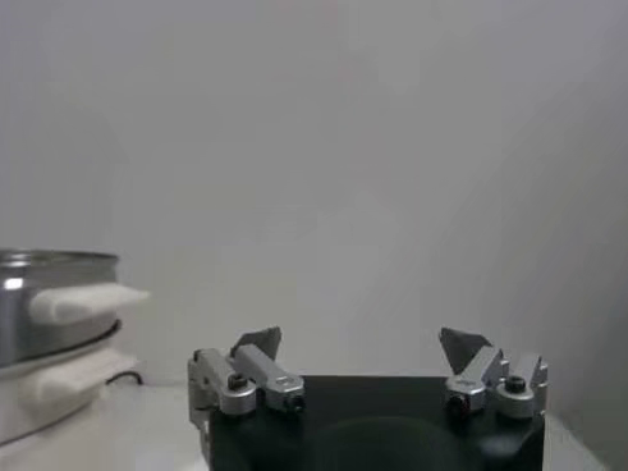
**Question:** What's the distance to point (340, 362) from the camera position (cm)?
**Answer:** 66.2 centimetres

**Question:** Looking at this photo, what's the depth of point (285, 270) (cm)?
**Answer:** 66.7 centimetres

**Question:** how far away is point (340, 362) from point (343, 434)
Report lengths in cm.
**Answer:** 55.2 centimetres

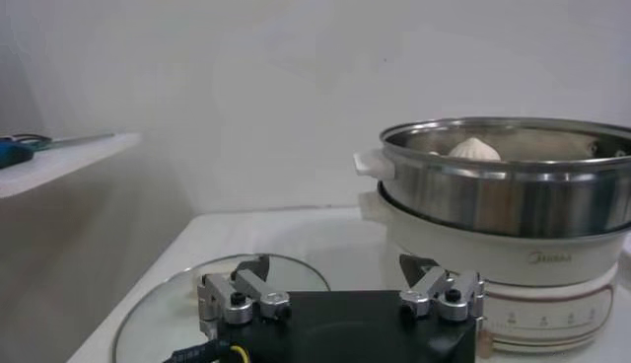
**Question:** What's the distance to point (446, 222) from the camera position (cm)?
**Answer:** 32.9 centimetres

**Question:** Looking at this photo, what's the depth of point (406, 229) (cm)?
**Answer:** 37.5 centimetres

**Question:** how far away is point (601, 143) from point (547, 337)
Report lengths in cm.
**Answer:** 25.5 centimetres

